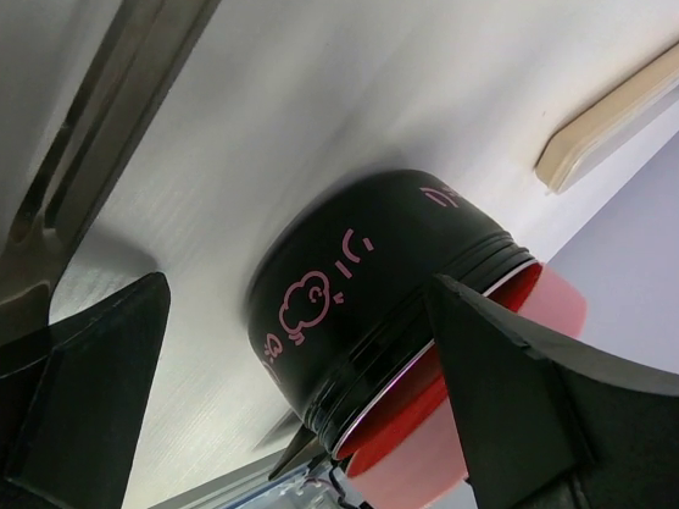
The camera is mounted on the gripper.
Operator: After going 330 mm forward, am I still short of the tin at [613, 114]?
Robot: no
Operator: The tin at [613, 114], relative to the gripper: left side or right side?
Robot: I'm going with right.
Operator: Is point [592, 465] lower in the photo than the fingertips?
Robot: Yes.
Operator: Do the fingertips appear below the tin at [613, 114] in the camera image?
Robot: Yes.
